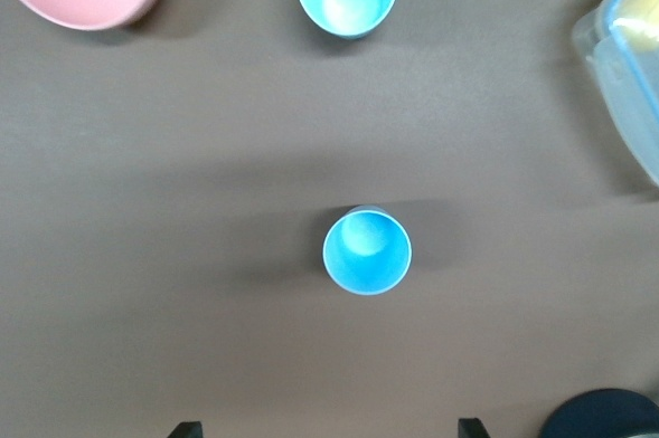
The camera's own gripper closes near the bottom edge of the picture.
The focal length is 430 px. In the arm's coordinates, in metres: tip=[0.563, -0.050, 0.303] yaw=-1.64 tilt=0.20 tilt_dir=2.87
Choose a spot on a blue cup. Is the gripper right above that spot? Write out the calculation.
Blue cup: pixel (366, 246)
Spot straight below the gripper: (359, 234)
Offset right in the image ≈ 0.008 m
Offset up in the image ≈ -0.012 m
Image right, in the arm's axes = (cos(yaw), sin(yaw)) = (cos(-1.64), sin(-1.64)) = (-0.069, -0.998)
Image up, in the arm's axes = (-sin(yaw), cos(yaw)) = (0.998, -0.069)
Move = offset right × image right + offset up × image up = 0.008 × (-0.069, -0.998) + (-0.012) × (0.998, -0.069) = (-0.013, -0.007) m
Goal = tip + move = (0.563, -0.050) + (-0.013, -0.007) = (0.550, -0.057) m
Length of the move = √((-0.013)² + (-0.007)²) = 0.015 m
Lined up (within 0.02 m)? 0.015 < 0.02, so yes
